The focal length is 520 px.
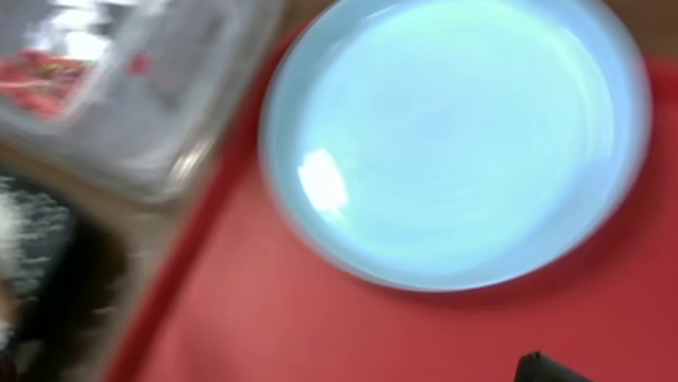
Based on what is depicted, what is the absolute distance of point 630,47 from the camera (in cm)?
31.0

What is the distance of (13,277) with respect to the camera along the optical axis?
0.337 meters

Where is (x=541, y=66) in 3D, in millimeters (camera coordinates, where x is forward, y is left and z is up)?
(305, -111, 69)

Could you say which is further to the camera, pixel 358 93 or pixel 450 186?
pixel 358 93

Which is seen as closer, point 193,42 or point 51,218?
point 193,42

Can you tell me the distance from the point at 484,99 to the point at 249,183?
5.79 inches

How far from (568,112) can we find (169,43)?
22.3 cm

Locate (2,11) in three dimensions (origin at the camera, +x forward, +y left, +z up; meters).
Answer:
(0.450, 0.320, 0.171)

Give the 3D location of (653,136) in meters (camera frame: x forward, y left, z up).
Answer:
(0.285, -0.157, 0.028)

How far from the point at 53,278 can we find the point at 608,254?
30.2 cm

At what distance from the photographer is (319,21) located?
0.334 meters

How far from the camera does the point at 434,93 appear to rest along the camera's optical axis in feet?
1.031

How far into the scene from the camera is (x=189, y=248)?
1.025 feet

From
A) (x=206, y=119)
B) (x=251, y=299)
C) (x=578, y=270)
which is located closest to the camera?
(x=578, y=270)

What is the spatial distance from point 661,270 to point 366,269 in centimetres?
13.6

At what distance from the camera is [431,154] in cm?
30.3

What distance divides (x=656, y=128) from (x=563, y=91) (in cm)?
4.7

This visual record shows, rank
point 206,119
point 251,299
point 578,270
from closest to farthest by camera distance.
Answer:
point 578,270 < point 251,299 < point 206,119

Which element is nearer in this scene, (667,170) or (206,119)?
(667,170)

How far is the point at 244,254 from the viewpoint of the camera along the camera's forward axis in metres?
0.308

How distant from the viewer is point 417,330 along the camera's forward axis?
0.893 feet

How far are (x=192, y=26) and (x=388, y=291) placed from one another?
0.193 metres

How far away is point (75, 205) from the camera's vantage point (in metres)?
0.348
